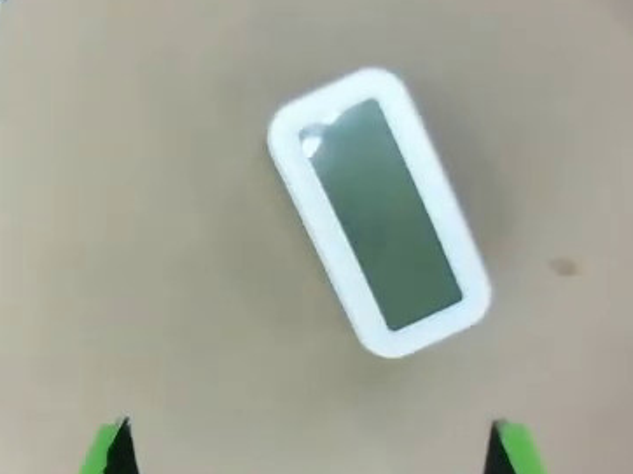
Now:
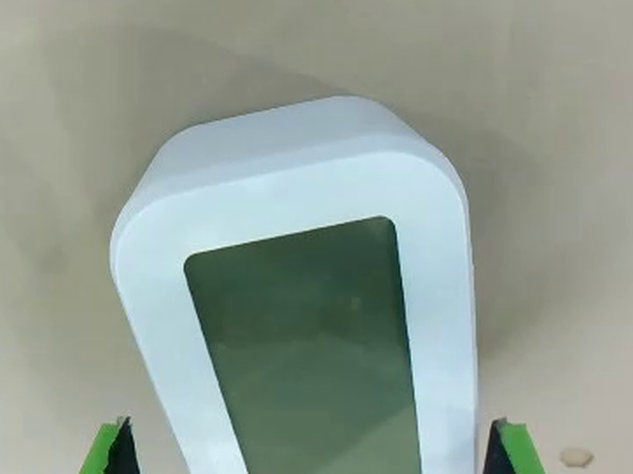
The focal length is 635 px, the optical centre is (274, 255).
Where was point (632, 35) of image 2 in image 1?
[484, 15]
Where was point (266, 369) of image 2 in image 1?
[345, 180]
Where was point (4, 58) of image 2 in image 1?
[197, 96]
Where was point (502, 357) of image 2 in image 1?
[483, 202]
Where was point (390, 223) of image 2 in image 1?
[379, 107]
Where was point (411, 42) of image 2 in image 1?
[378, 49]
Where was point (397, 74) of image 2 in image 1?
[376, 65]
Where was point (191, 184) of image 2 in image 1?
[296, 103]
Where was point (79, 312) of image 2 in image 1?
[251, 220]
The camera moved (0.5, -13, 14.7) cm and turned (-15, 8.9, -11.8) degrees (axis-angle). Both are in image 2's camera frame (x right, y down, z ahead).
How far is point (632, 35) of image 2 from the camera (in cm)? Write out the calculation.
Match in image 1: (484, 15)
Lens distortion: too large to triangulate
Estimated depth ≈ 14.4 cm
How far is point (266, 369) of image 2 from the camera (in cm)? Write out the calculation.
Match in image 1: (345, 180)
Lens distortion: small
Without the rotation = (345, 180) rotated by (15, -8.9, 11.8) degrees = (280, 11)
Disparity in y = 11 - 369 = -358 px
Pixels from centre = 11 - 255 = -244 px
Depth = (focal length × move down - pixels from centre × move ahead) / disparity = (635 × (-13) - (-244) × 14.7) / (-358) = (-8255 - (-3586.8)) / (-358) = -4668.2 / (-358) = 13.0 cm
